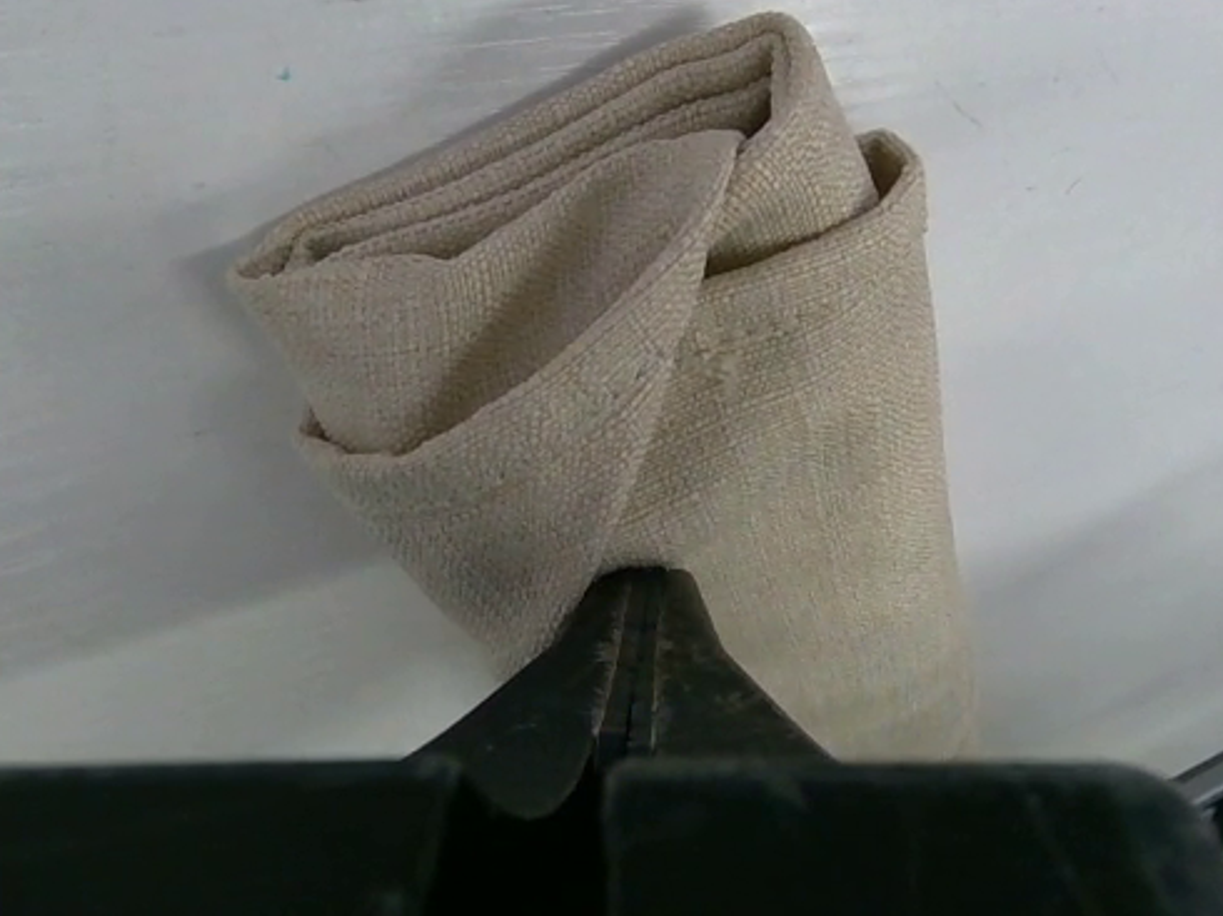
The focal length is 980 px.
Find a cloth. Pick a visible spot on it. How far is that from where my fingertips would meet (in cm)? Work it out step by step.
Where the fingertips would meet: at (650, 582), depth ~ 14.9 cm
Cloth: at (617, 330), depth ~ 10.7 cm
Ahead = object depth - fingertip depth = 10.7 - 14.9 = -4.2 cm
Right of the fingertips ~ -0.2 cm
Down from the fingertips ~ -3.2 cm
Straight-line distance = sqrt(ahead**2 + right**2 + down**2) = sqrt((-4.2)**2 + (-0.2)**2 + (-3.2)**2) = 5.3 cm
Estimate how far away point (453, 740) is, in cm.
8.3
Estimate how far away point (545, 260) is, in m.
0.114
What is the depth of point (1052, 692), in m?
0.286
